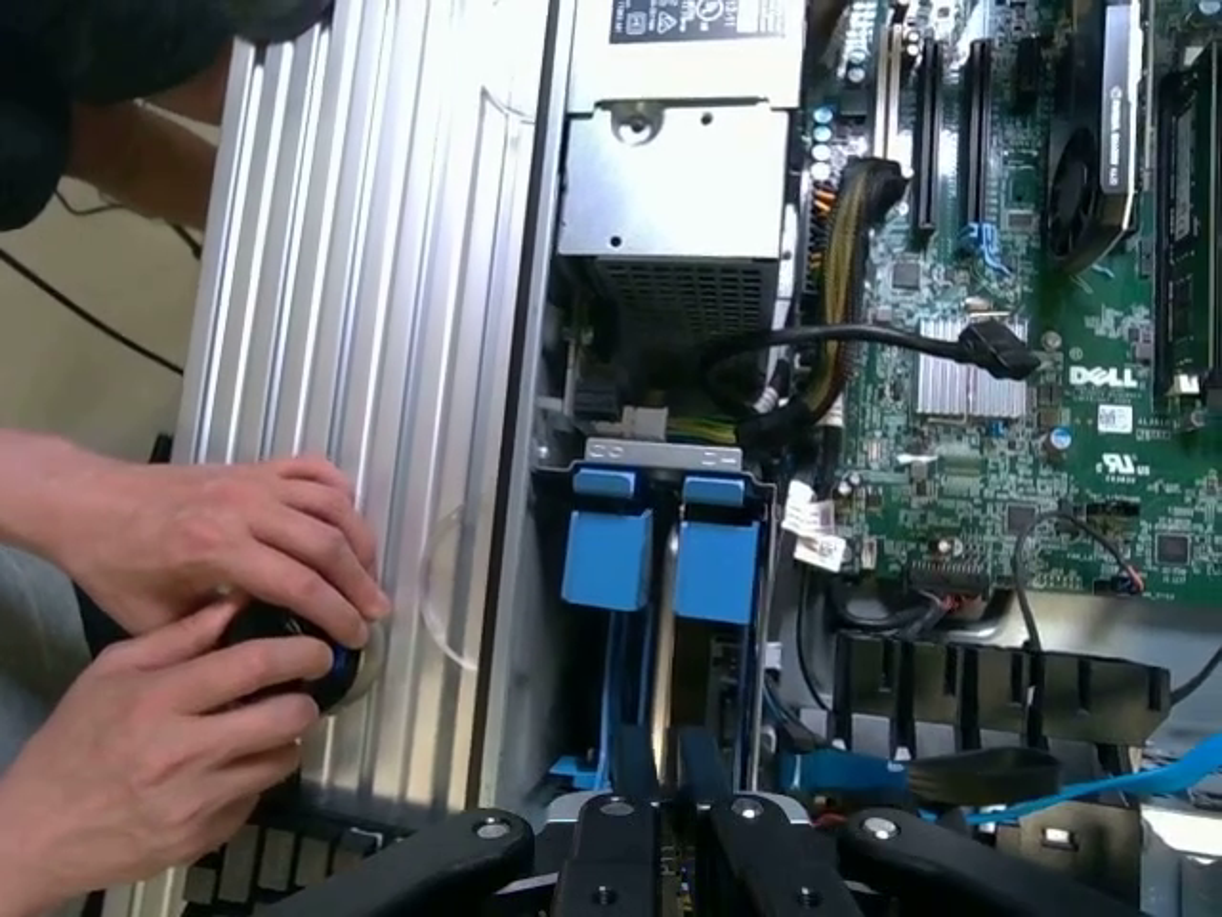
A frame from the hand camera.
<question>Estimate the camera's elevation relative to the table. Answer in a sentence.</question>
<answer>The camera is at 0.368 metres.</answer>
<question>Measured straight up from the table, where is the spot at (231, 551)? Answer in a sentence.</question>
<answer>It's 0.072 metres up.</answer>
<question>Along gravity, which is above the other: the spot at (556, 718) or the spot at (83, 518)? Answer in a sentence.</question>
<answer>It's the spot at (556, 718).</answer>
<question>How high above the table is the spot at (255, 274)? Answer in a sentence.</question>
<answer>Its height is 0.000 metres.</answer>
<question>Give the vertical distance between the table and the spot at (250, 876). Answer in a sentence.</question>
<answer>Its height is 0.035 metres.</answer>
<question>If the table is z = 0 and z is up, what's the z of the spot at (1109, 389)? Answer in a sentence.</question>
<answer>Its height is 0.017 metres.</answer>
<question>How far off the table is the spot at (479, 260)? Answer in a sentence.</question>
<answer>Its height is 0.000 metres.</answer>
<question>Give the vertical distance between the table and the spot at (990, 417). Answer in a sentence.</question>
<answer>Its height is 0.020 metres.</answer>
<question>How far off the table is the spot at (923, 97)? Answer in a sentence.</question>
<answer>It's 0.027 metres up.</answer>
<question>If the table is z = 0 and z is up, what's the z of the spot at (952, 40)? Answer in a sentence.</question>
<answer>It's 0.021 metres up.</answer>
